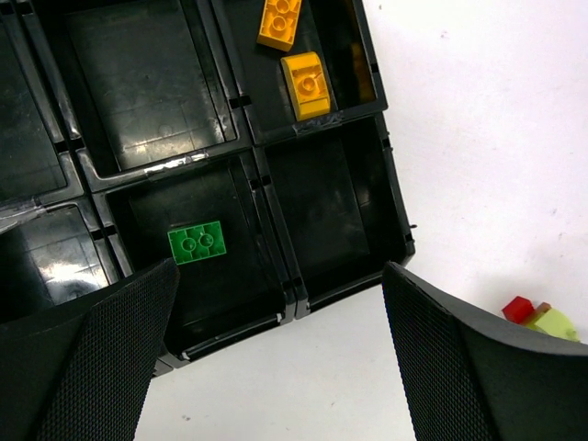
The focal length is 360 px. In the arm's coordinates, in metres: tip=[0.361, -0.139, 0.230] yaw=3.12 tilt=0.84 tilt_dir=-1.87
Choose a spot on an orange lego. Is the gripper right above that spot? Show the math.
Orange lego: at (280, 13)
Where the gripper would land: (225, 223)
Offset right in the image: about 0.048 m
Offset up in the image: about 0.194 m
Image right, in the arm's axes = (cos(yaw), sin(yaw)) = (cos(3.12), sin(3.12)) = (-1.000, 0.022)
Image up, in the arm's axes = (-sin(yaw), cos(yaw)) = (-0.022, -1.000)
Move = offset right * image right + offset up * image up = 0.048 * (-1.000, 0.022) + 0.194 * (-0.022, -1.000) = (-0.052, -0.193) m
Target = tip + move = (0.361, -0.139) + (-0.052, -0.193) = (0.309, -0.332) m
Distance to move = sqrt((-0.052)^2 + (-0.193)^2) = 0.200 m
Lined up (within 0.02 m)? 0.200 >= 0.02, so no
